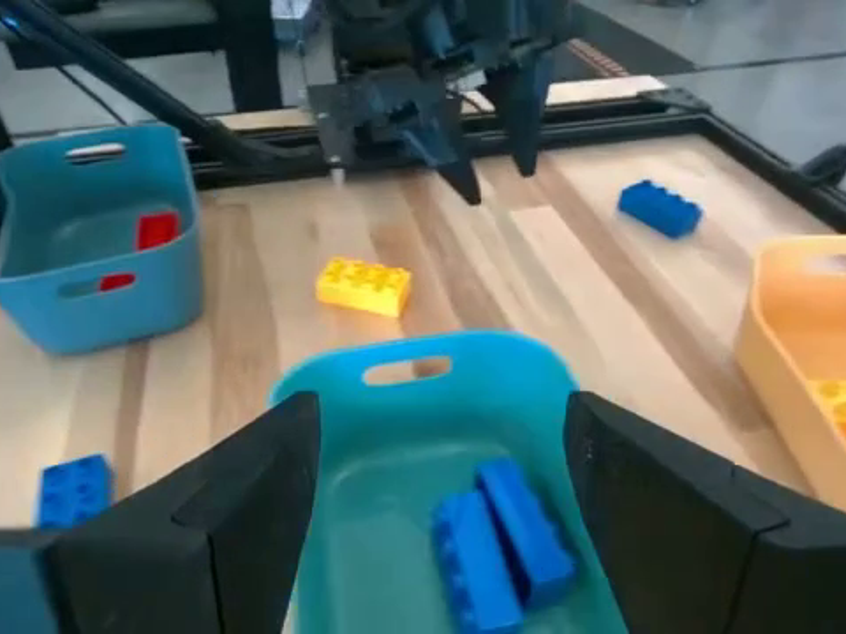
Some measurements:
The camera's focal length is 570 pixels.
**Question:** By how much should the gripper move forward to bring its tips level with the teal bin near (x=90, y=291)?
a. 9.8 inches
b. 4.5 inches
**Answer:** a

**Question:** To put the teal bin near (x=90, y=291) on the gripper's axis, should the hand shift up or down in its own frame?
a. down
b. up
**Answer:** a

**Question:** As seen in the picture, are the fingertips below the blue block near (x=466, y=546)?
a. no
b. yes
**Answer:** a

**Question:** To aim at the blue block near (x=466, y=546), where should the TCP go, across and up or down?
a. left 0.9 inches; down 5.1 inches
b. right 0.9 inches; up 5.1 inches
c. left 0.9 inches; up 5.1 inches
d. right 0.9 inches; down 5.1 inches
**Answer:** d

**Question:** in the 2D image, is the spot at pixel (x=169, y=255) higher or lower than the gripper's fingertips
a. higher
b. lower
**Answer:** a

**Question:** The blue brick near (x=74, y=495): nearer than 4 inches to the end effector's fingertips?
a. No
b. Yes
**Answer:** a

